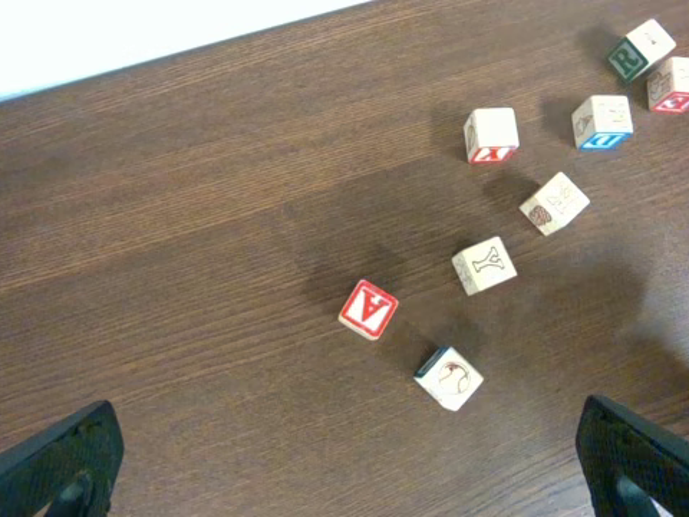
| the block at pixel (557, 203) left or right of hand | Right. |
| camera depth of the block at pixel (557, 203) | 33.5 cm. |
| the red-faced cube at pixel (369, 309) left-right relation to gripper | Right. |
